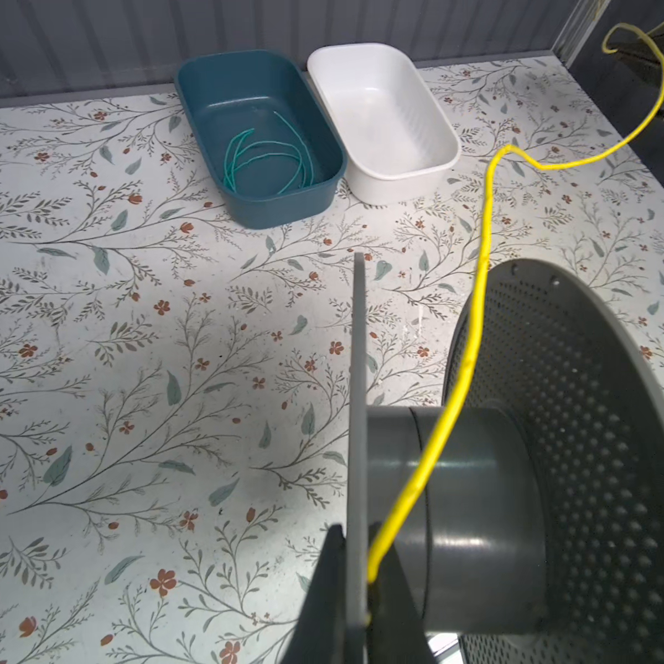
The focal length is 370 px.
Operator: For a robot that picked up the white bin @ (394, 128), which way would it carry it to reach the blue bin @ (242, 86), left or right in the frame?
Robot: Left.
Operator: is the blue bin @ (242, 86) more than 29 cm across
Reply YES or NO.
Robot: NO.
